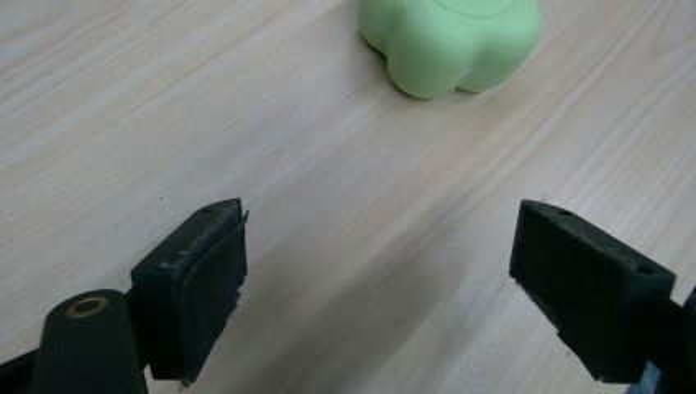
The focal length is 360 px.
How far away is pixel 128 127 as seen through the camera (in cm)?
12.9

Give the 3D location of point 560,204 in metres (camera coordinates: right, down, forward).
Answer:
(0.083, 0.003, 0.139)

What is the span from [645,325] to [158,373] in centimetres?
9.0

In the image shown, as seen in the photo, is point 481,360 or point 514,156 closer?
point 481,360

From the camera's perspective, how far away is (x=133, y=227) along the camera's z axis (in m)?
0.120

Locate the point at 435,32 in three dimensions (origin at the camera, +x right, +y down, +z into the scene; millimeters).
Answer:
(28, -52, 112)

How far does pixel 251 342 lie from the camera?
11.4 centimetres

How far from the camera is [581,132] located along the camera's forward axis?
0.490 feet

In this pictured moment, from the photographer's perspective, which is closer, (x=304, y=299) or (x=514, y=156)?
(x=304, y=299)

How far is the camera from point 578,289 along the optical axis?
2.89 inches

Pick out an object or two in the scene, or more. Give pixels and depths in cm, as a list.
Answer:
- green flower-shaped block (452, 41): 11.2 cm

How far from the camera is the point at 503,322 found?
4.91 inches

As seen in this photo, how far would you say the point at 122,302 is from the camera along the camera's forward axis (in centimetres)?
6.2

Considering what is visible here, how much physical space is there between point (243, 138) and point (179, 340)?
0.272ft

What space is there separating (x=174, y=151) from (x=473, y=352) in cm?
12.6

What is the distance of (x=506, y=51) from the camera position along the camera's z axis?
0.118m

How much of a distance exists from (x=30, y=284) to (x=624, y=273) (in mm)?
158
